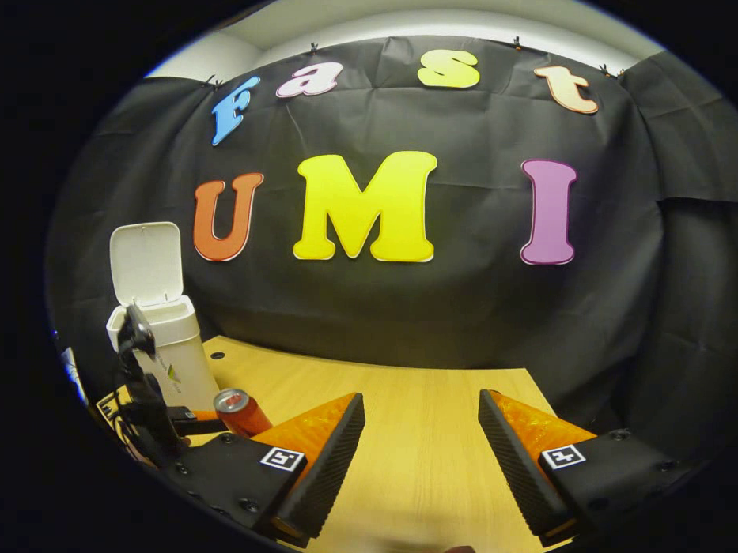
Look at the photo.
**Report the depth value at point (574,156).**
44.5 cm.

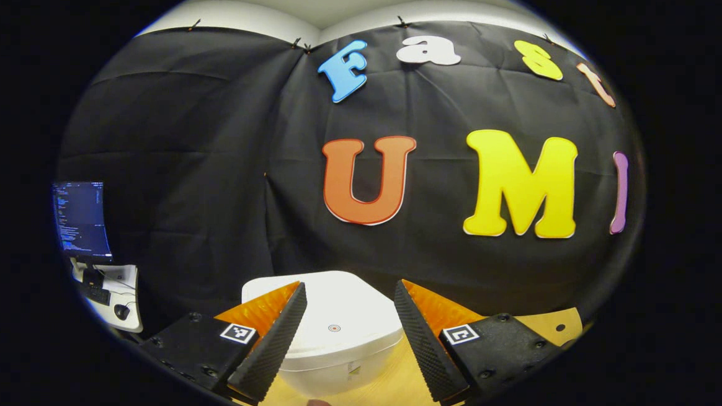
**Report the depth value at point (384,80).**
55.4 cm.

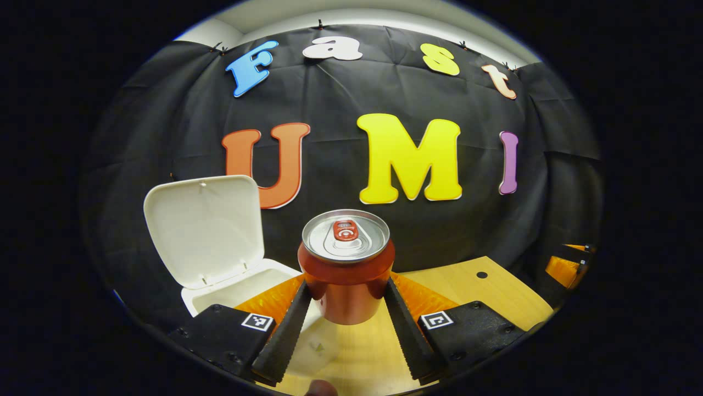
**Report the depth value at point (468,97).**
42.9 cm.

